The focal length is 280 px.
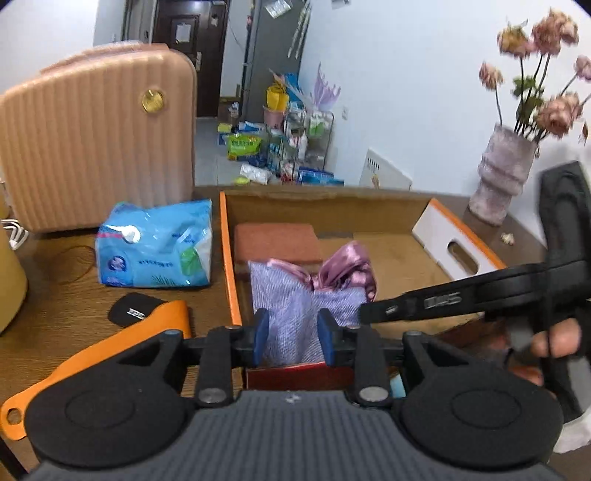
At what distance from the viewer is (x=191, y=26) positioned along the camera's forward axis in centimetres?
292.6

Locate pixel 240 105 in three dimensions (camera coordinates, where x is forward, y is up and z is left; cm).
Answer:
(269.9, 154.1, 58.7)

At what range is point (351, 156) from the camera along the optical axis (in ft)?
5.452

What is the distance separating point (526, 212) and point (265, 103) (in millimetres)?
2576

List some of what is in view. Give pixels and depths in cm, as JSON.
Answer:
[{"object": "purple woven pouch", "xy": [292, 303], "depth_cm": 18.8}, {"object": "pink satin cloth", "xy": [347, 266], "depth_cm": 25.4}, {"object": "orange-rimmed cardboard box", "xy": [227, 259], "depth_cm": 22.6}, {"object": "blue tissue pack", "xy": [155, 248], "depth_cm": 25.7}, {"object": "pink suitcase", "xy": [96, 137], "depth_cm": 24.9}]

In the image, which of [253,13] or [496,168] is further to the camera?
[253,13]

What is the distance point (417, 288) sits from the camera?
33.3 cm

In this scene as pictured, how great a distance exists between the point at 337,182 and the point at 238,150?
4.028ft

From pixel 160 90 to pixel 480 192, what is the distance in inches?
27.51

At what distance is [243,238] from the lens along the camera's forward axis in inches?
12.47

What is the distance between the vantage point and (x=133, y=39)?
7.529 feet

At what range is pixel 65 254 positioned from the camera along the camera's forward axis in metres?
0.280

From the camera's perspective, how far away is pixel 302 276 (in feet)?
0.861

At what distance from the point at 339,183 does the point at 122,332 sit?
1.681 metres

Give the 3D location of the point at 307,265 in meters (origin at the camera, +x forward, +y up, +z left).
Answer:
(0.303, -0.020, -0.015)

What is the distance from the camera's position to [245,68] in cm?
235.9

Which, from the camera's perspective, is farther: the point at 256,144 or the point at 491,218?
the point at 256,144

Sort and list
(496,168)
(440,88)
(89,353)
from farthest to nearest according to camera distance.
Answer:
(440,88), (496,168), (89,353)
